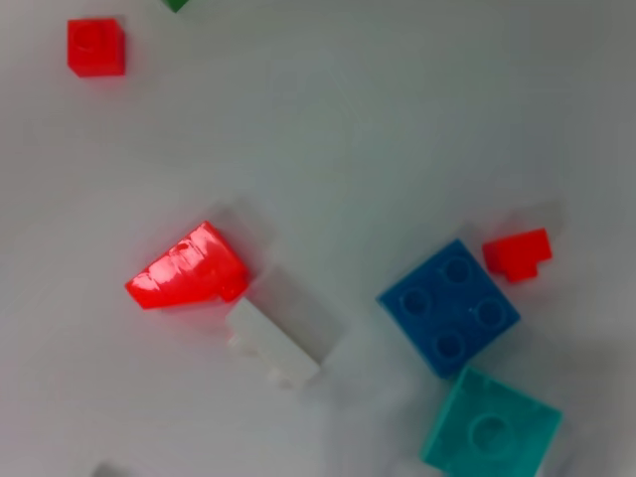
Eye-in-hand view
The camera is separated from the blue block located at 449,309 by 18 centimetres.
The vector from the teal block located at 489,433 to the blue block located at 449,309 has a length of 4 centimetres.
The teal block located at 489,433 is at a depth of 18 centimetres.
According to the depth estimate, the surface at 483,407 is 18 centimetres from the camera.
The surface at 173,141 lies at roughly 20 centimetres from the camera.
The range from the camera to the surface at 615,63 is 20 centimetres.
